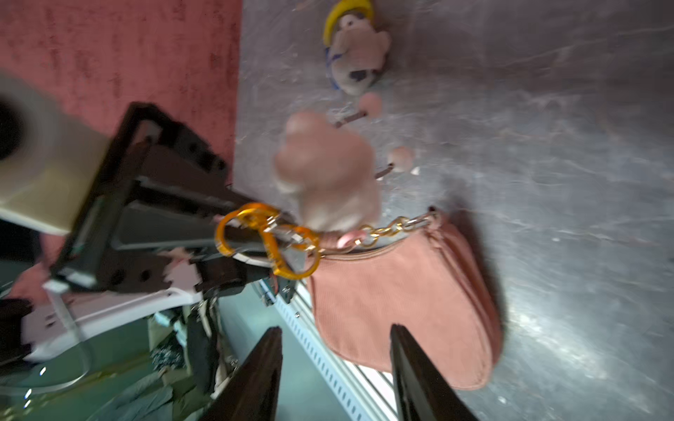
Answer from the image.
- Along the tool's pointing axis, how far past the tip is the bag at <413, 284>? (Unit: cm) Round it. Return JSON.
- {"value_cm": 13}
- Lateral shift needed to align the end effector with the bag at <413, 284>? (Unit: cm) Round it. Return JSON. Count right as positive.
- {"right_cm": 8}
